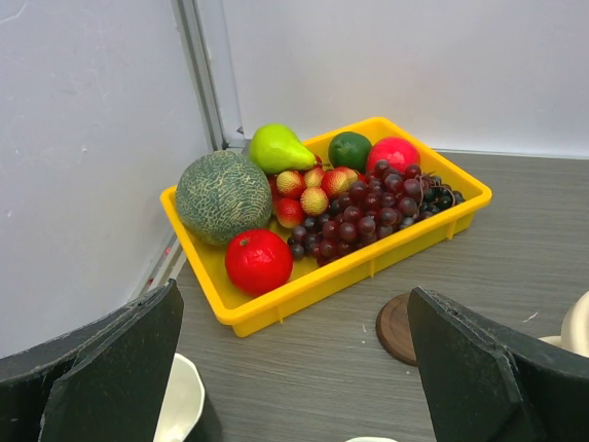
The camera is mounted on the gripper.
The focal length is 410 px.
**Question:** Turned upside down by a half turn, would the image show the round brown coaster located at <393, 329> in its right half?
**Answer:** no

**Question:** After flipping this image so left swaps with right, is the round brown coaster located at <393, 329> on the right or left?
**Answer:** left

